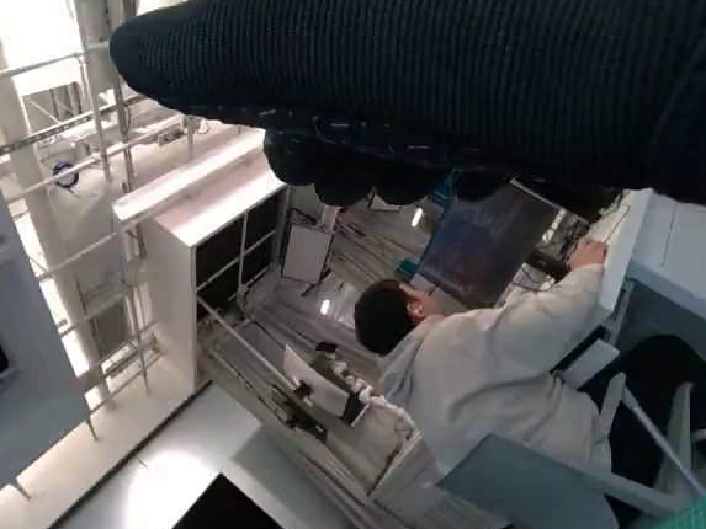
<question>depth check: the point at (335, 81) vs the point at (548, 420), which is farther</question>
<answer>point at (548, 420)</answer>
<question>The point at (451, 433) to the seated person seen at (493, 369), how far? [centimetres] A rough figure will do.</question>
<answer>17</answer>
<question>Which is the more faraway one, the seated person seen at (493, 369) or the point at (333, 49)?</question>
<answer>seated person seen at (493, 369)</answer>
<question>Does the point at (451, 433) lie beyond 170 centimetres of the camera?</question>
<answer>No.</answer>
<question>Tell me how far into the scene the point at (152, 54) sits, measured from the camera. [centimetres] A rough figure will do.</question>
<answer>8</answer>
